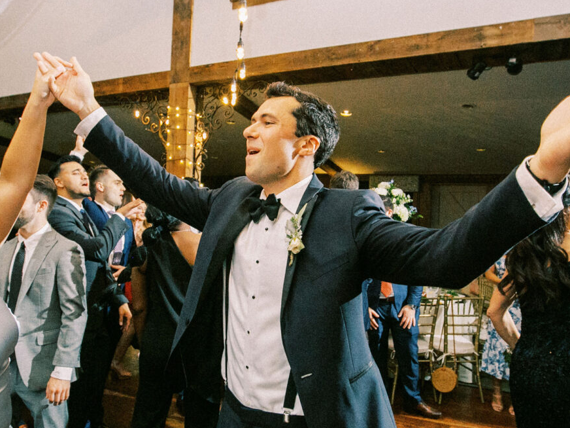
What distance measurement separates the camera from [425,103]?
248 inches

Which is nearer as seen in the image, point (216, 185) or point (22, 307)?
point (22, 307)

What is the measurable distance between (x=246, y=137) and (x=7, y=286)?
5.47ft

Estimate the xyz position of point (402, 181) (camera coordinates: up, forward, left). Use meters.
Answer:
(0.76, 11.64, -2.81)

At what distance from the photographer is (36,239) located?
7.73 ft

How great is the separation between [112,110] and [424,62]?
481cm

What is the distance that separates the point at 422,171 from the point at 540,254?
9.78m

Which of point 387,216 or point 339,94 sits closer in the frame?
point 387,216

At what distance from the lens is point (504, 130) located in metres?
7.37

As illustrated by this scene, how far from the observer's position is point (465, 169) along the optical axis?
10.8 metres

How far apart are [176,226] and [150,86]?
12.1ft

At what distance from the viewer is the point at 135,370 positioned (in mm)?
5145

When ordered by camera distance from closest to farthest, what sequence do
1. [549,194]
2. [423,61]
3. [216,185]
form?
1. [549,194]
2. [423,61]
3. [216,185]

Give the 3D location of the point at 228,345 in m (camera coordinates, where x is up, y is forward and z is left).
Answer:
(-0.38, 1.40, 0.16)

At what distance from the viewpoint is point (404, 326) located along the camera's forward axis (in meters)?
4.10

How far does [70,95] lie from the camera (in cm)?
135

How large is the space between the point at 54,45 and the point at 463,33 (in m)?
5.09

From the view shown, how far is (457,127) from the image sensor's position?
7459 millimetres

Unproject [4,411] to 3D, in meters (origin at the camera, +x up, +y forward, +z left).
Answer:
(-0.53, 1.29, 0.75)

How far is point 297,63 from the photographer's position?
483cm

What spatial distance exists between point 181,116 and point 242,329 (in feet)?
14.4

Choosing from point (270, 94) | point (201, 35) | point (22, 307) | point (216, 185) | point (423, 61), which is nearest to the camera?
point (270, 94)
